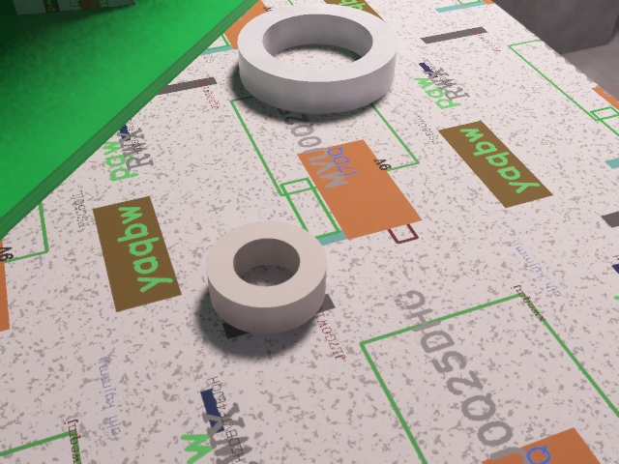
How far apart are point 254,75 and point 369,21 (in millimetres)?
101

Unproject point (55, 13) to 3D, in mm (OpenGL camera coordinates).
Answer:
(-194, 167, -532)

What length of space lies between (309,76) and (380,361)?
206mm

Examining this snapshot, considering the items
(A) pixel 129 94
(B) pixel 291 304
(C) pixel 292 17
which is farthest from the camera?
(C) pixel 292 17

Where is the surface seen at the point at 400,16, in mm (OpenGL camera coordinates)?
(73, 171, -554)

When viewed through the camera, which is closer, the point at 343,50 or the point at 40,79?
the point at 40,79

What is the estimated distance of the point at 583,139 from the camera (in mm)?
435

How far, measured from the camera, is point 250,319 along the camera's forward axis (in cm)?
31.7

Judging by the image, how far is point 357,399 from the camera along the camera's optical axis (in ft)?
0.977

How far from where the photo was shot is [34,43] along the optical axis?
49.8cm

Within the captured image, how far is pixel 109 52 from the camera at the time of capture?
48.8 centimetres

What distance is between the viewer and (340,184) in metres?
0.403

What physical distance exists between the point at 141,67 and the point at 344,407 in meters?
0.289

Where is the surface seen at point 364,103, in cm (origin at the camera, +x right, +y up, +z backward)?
(3.6, 8.5, -46.0)

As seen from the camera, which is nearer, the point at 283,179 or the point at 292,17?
the point at 283,179

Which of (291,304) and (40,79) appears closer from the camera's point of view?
(291,304)

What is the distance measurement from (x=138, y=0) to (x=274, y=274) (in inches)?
12.05

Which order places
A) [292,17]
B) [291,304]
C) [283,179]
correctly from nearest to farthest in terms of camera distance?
1. [291,304]
2. [283,179]
3. [292,17]

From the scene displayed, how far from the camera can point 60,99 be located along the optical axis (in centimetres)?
44.5

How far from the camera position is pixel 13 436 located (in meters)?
0.284

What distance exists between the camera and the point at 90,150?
0.419 metres

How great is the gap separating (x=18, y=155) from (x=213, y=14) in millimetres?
200

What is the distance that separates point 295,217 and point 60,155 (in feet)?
0.467
